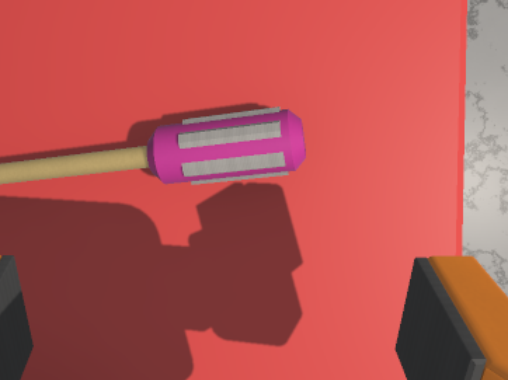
* **shift to point the fingers at the screwdriver at (166, 154):** 12 mm to the left, then 6 mm up
* **point (261, 118) left/right of gripper:** right
* **the screwdriver at (166, 154) approach depth from the jaw tips:** 44 mm
